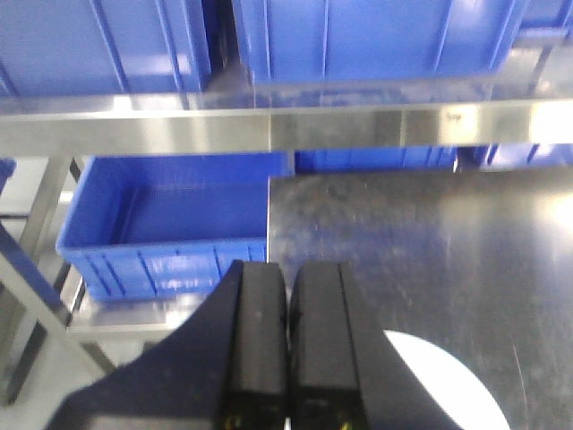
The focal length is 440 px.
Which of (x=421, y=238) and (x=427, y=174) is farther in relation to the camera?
(x=427, y=174)

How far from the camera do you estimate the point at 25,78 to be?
486mm

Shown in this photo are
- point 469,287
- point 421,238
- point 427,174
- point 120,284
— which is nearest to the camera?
point 469,287

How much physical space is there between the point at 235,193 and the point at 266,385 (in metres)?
1.020

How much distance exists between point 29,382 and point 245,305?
1.342 meters

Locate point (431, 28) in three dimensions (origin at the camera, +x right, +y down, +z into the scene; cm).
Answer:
(16.5, -17.6, 46.5)

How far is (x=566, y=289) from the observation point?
422mm

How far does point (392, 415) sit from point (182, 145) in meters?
0.469

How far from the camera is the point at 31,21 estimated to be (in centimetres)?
44.0

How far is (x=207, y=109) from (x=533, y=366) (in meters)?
0.393

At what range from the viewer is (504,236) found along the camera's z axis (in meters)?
0.474

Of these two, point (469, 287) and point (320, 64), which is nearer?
point (469, 287)

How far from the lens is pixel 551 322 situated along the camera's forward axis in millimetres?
398

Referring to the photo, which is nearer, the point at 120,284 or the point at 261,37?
the point at 261,37

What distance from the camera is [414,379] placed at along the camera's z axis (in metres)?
0.075

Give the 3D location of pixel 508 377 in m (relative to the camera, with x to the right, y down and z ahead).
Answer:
(0.198, 0.153, 0.375)

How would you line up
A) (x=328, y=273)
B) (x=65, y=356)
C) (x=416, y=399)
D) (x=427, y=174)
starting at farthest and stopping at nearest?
(x=65, y=356) > (x=427, y=174) > (x=328, y=273) > (x=416, y=399)

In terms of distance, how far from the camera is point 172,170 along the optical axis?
1.075 meters

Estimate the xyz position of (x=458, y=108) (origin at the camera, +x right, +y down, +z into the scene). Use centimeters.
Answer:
(20.4, -9.7, 49.0)

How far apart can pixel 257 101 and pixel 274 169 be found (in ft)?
1.937

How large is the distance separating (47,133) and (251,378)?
0.491m

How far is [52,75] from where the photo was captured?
48.4 centimetres

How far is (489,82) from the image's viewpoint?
1.643 feet
